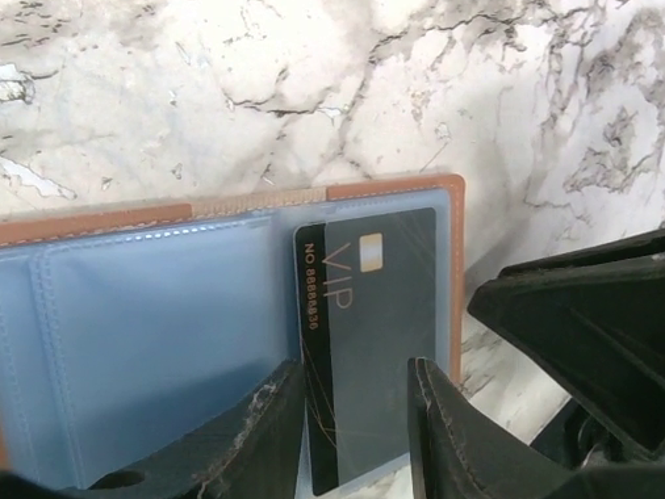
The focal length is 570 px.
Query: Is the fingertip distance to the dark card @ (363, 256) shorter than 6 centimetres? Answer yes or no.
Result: Yes
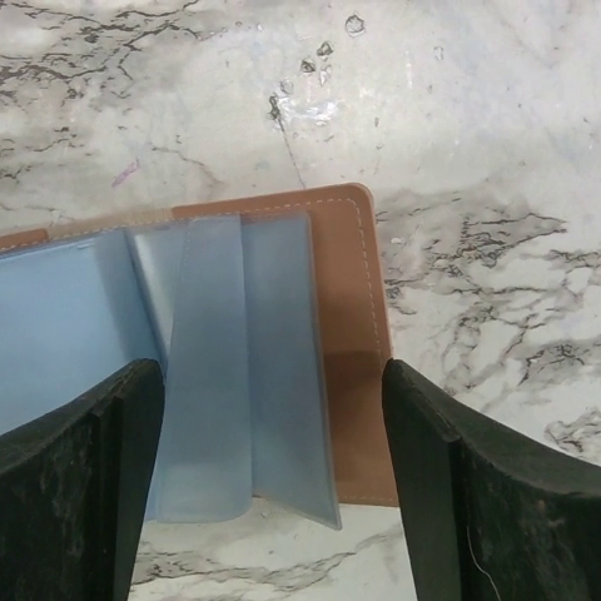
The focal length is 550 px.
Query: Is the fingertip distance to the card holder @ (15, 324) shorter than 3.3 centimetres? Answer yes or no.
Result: No
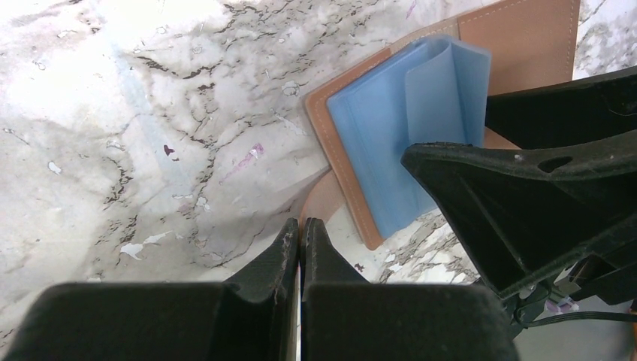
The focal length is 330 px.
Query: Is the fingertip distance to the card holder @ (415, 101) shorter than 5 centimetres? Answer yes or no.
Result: No
